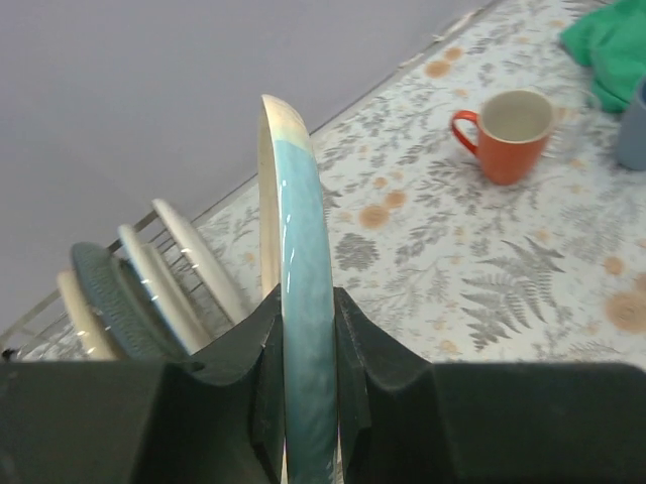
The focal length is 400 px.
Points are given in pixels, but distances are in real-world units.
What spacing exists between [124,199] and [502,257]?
524 millimetres

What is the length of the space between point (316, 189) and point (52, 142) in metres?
0.481

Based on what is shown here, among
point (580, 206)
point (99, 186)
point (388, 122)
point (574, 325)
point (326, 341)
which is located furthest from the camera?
point (388, 122)

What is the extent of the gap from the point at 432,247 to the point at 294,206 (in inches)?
17.26

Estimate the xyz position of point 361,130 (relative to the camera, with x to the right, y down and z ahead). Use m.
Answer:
(0.076, -0.186, 0.639)

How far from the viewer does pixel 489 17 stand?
0.669m

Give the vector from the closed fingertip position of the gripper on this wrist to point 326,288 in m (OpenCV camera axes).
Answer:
(0.005, -0.006, -0.039)

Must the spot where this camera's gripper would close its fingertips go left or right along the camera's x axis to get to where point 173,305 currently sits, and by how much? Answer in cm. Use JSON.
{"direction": "left", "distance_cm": 13.3}

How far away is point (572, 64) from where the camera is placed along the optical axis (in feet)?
1.905

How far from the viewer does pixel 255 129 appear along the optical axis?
24.37 inches

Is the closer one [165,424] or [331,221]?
[165,424]

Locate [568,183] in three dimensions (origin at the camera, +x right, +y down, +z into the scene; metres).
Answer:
(0.327, -0.081, 0.505)

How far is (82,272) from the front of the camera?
37.0 cm

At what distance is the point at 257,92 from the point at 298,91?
0.230ft

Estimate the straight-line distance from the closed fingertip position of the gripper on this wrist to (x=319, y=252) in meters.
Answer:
0.042

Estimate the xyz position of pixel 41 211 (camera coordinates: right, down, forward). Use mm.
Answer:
(-362, -46, 518)

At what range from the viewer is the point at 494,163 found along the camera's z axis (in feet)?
1.605

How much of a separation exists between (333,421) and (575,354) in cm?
42.4

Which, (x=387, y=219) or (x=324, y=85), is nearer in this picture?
(x=387, y=219)

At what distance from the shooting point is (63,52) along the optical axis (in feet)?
1.350

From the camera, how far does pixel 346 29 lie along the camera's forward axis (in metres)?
0.584

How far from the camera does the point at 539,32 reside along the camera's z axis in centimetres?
62.4

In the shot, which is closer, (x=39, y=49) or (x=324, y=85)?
(x=39, y=49)

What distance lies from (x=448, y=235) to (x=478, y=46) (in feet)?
1.156

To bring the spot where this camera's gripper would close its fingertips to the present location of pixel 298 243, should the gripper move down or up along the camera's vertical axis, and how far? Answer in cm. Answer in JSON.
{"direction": "up", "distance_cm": 1.9}

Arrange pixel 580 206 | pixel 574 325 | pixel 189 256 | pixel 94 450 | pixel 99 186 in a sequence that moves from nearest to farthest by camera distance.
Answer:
pixel 94 450, pixel 189 256, pixel 574 325, pixel 580 206, pixel 99 186

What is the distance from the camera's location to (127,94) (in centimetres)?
47.7
